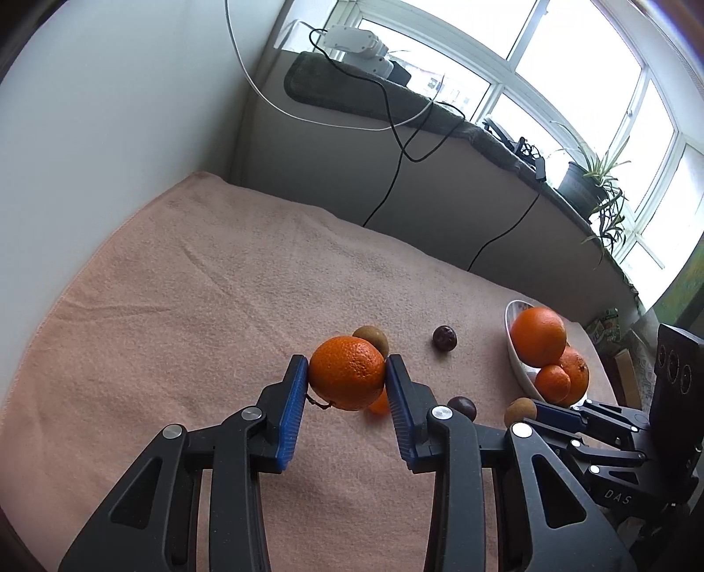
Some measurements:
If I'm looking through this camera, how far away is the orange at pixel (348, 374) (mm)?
105 millimeters
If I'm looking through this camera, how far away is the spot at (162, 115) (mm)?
161 millimeters
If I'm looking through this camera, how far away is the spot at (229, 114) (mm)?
306 millimeters
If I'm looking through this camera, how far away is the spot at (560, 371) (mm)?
194 millimeters
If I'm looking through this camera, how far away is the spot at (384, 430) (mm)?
162 millimeters
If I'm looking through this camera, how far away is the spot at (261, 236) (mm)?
250 millimeters
